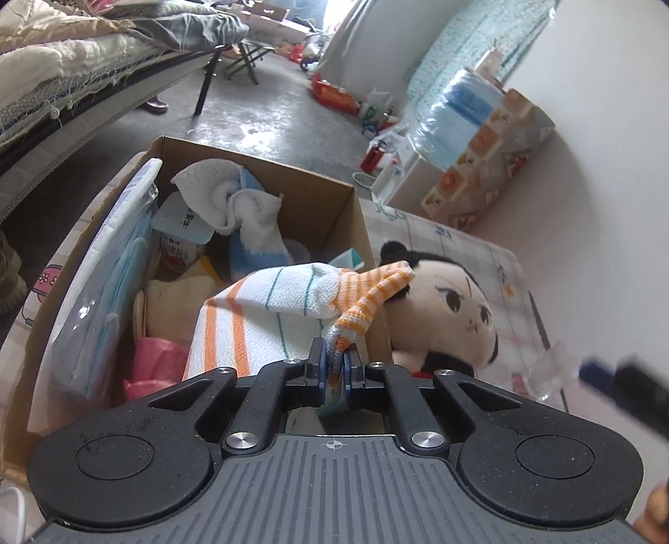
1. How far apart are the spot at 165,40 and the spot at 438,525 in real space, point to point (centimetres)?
Approx. 89.6 centimetres.
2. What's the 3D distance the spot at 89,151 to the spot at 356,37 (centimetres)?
Approx. 213.0 centimetres.
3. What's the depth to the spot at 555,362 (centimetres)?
Approx. 37.6 centimetres.
